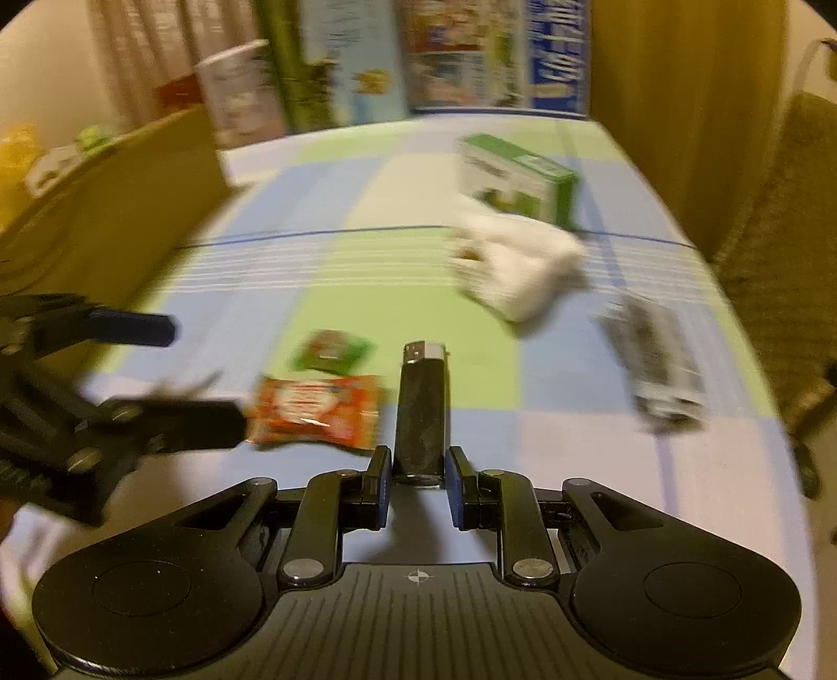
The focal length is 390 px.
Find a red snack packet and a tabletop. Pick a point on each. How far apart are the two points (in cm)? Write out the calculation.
Red snack packet: at (316, 411), depth ≈ 18.7 cm
Tabletop: at (601, 461), depth ≈ 16.6 cm
Offset in the image plane ≈ 13.8 cm
Depth offset = 18.7 - 16.6 = 2.1 cm
Total distance = √(offset in the image plane² + depth offset²) = √(13.8² + 2.1²) = 14.0 cm
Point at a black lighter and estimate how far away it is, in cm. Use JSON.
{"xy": [421, 412], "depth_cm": 15.8}
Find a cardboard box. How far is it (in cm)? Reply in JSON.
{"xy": [121, 220], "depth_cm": 27.0}
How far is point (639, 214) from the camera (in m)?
0.304
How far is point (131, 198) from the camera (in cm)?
27.6
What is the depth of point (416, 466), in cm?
14.8
